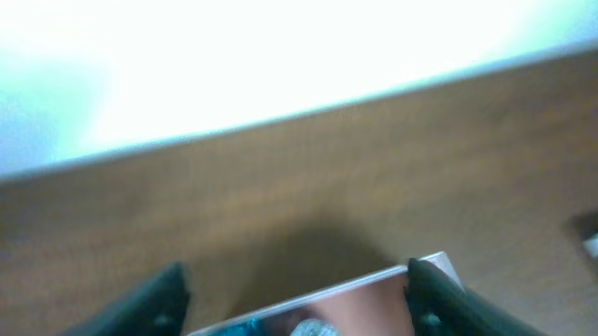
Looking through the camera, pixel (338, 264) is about 31cm away.
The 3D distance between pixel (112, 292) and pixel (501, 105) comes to 49cm.
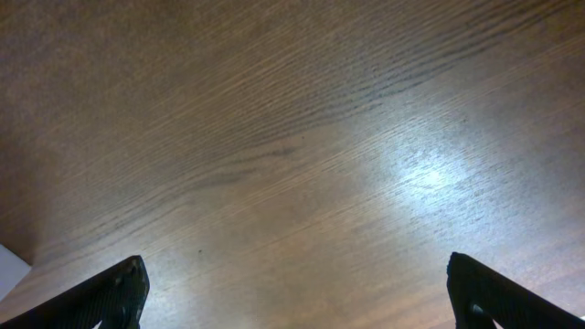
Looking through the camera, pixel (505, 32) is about 21cm away.
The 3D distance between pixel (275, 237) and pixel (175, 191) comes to 10cm.
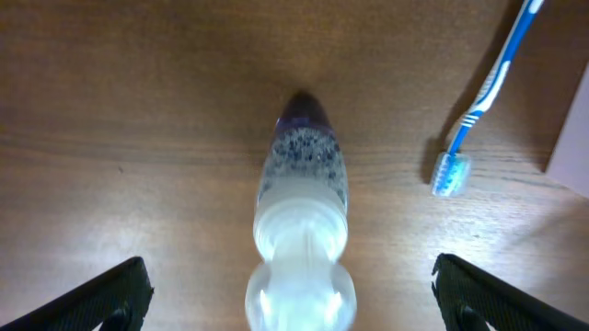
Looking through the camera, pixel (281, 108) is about 23cm away.
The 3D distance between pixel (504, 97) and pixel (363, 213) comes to 14cm.
